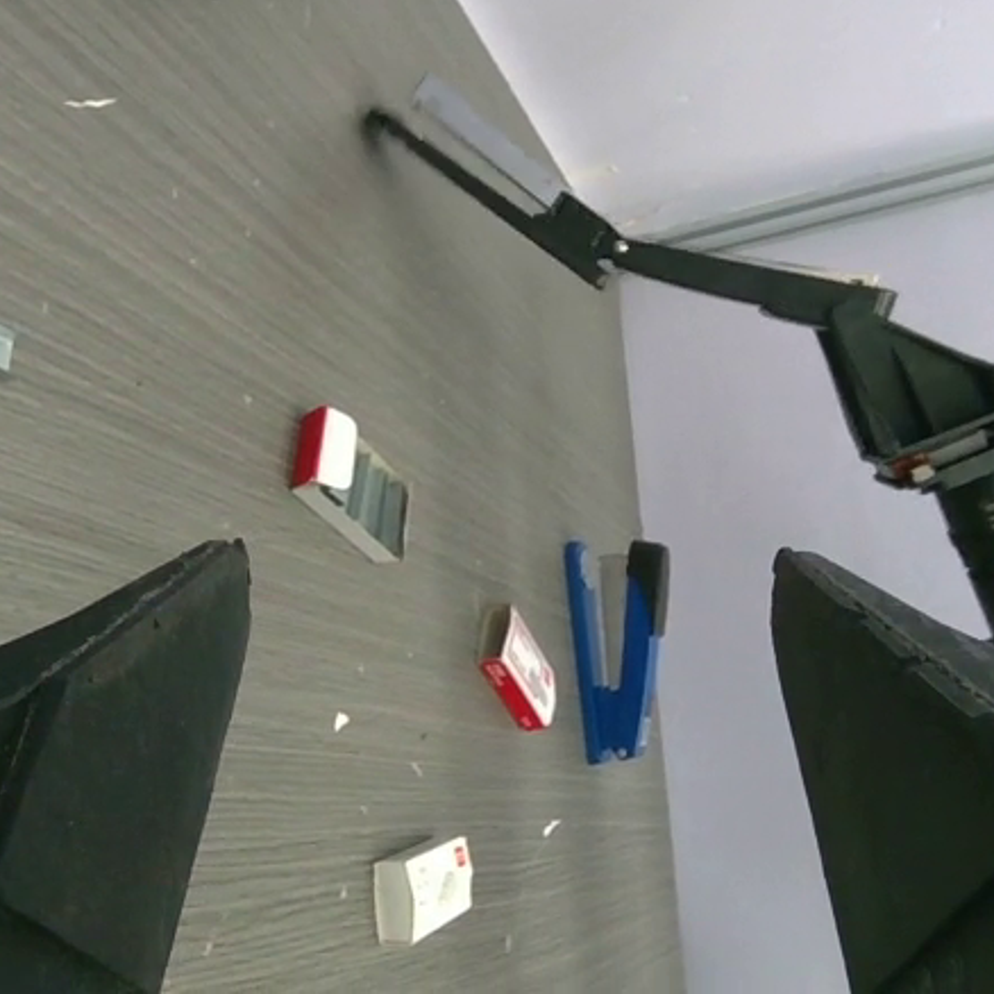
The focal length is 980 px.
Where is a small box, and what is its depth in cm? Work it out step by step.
Pixel: (420, 879)
Endpoints: (417, 847), (431, 930)
Size in pixels = sqrt((431 - 417)**2 + (930 - 847)**2) = 84 px
Real size ~ 3.3 cm
Depth = focal length * real size / size in pixels = 980 * 3.3 / 84 = 38.5 cm
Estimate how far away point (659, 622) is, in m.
0.67
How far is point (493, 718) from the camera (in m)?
0.52
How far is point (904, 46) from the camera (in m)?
0.79
